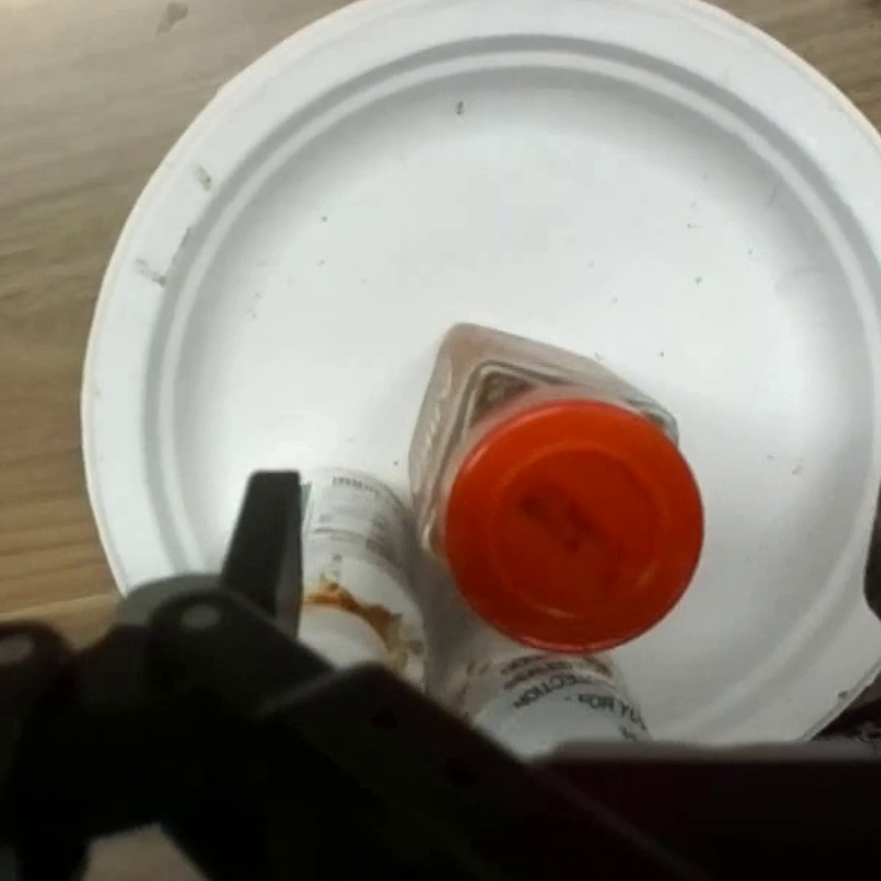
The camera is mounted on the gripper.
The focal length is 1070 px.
(1) Where, left or right, would the orange lid be in a left-right mirrored copy of the picture?
(a) right (b) left
Solution: (b)
(2) If one sentence says the orange lid is not left of centre and another says the orange lid is not right of centre, which sentence is correct, the first or the second?
(a) the first (b) the second
Solution: (a)
